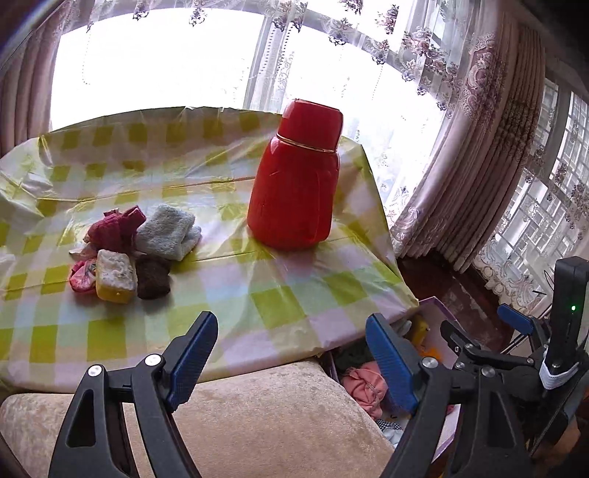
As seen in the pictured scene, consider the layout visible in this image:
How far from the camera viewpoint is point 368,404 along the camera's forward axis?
0.800ft

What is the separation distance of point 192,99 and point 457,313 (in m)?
1.93

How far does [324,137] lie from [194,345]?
0.29 meters

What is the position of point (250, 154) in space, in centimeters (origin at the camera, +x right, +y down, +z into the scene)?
(-10.4, -26.0, 55.2)

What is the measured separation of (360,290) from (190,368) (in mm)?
300

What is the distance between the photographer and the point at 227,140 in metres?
0.55

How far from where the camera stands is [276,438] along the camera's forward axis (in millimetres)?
126

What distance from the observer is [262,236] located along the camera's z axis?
359 mm

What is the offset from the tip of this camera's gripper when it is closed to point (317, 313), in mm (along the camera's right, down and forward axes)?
(36, 45, 158)

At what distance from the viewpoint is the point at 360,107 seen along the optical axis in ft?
2.37

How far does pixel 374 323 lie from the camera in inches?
3.93

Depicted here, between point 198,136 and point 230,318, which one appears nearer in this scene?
point 230,318

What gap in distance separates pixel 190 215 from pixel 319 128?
8.42 inches

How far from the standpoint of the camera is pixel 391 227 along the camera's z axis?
4.272 ft

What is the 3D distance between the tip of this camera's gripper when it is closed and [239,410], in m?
0.10

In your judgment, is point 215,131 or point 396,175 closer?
point 215,131

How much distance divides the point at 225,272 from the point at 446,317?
1.450ft

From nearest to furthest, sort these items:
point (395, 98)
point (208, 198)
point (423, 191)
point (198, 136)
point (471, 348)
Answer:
1. point (471, 348)
2. point (208, 198)
3. point (198, 136)
4. point (395, 98)
5. point (423, 191)

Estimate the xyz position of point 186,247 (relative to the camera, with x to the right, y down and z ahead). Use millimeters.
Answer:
(-149, -8, 301)

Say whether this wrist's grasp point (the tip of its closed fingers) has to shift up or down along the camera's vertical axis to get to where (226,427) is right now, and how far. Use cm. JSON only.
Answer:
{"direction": "down", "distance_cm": 9.3}

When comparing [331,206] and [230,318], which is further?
[331,206]

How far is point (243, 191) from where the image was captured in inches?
19.18

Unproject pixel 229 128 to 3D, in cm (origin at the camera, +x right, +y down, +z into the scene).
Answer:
(-16.8, -34.8, 54.7)

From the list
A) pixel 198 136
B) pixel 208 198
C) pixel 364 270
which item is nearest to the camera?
pixel 364 270

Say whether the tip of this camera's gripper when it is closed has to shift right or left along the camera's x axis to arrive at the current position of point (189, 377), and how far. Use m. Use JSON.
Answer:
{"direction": "left", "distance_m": 0.039}

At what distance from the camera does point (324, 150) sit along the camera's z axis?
0.28m

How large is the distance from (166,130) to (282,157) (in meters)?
0.42
